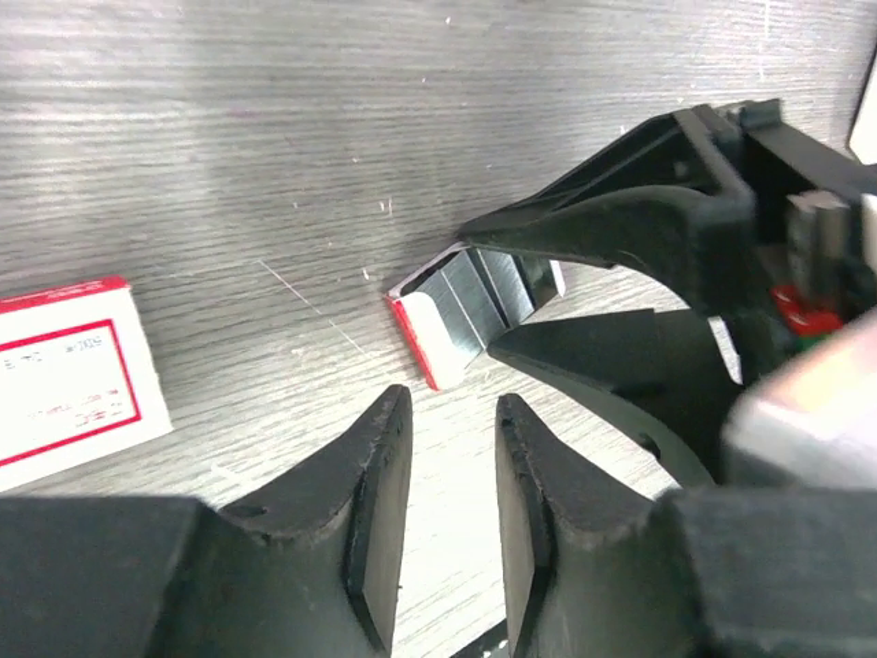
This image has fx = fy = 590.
Input: At what distance from the camera does the white-and-red box at column 21, row 384 appear in centimeters? Leave out the unit.
Output: 12.8
Input: What lateral correction lines the TCP up with the white-and-red box at column 21, row 384 in centimeters? Leave out the unit. Use signs: + is right.
Output: -9.3
